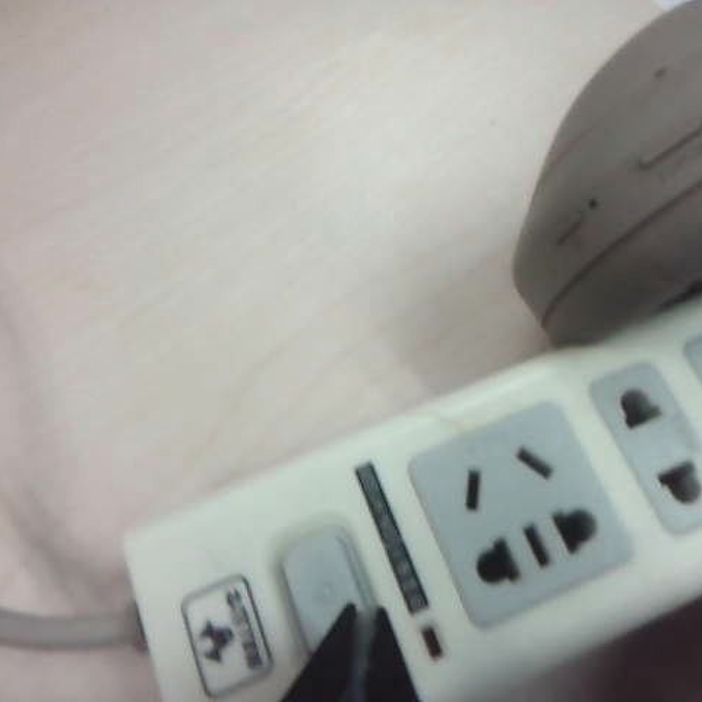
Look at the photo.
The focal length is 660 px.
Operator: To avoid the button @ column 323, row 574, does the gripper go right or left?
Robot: right
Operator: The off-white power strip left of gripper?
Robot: no
